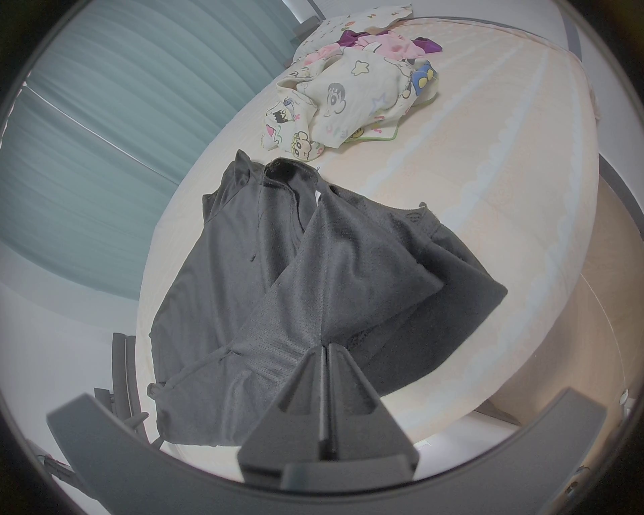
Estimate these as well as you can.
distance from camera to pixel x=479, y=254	9 centimeters.
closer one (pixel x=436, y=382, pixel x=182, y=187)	Pixel x=436, y=382.
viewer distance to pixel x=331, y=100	15 centimeters.
